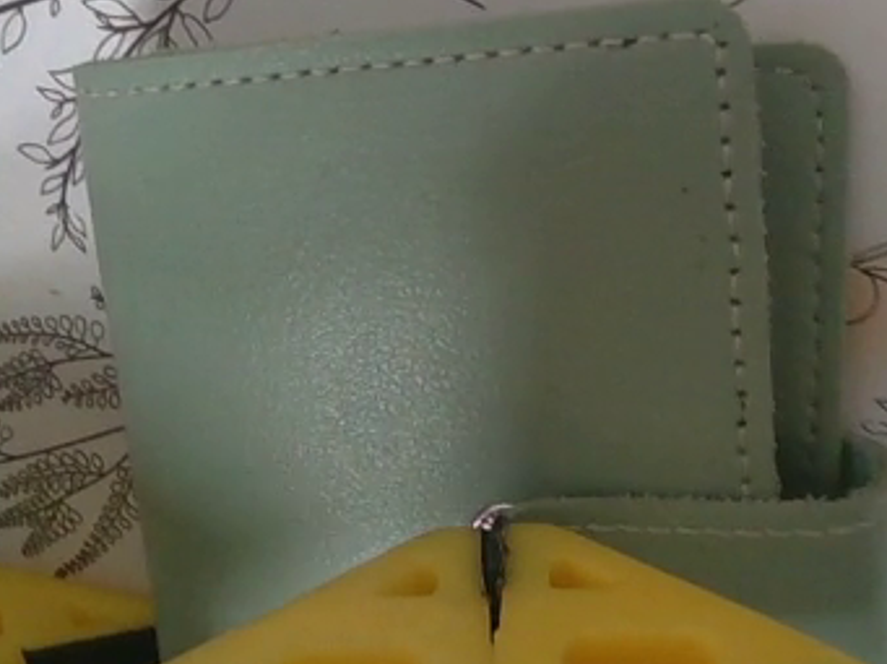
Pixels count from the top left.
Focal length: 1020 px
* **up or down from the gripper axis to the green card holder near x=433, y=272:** up
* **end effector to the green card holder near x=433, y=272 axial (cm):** 1.6
